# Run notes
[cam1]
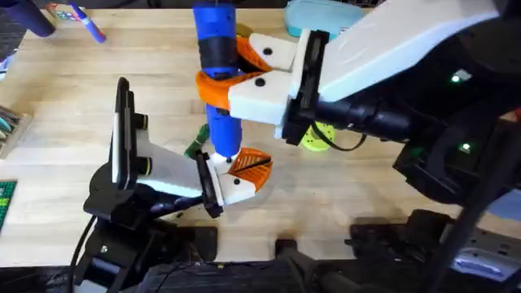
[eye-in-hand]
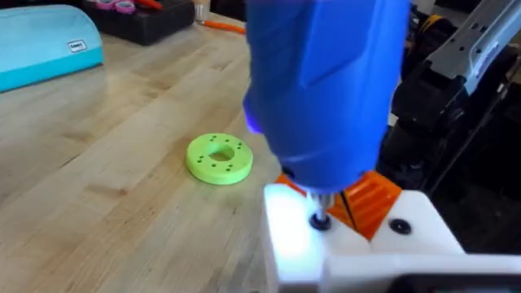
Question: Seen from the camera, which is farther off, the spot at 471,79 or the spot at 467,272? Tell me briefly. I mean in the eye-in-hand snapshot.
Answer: The spot at 471,79 is farther.

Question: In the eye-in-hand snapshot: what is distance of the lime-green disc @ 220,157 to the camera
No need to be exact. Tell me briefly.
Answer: Roughly 16 inches from the viewpoint.

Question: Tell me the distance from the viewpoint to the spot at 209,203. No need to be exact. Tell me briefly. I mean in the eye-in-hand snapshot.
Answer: The spot at 209,203 sits about 14 inches away.

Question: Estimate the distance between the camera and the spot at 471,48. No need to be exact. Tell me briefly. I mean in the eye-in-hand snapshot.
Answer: I'd say 14 inches.

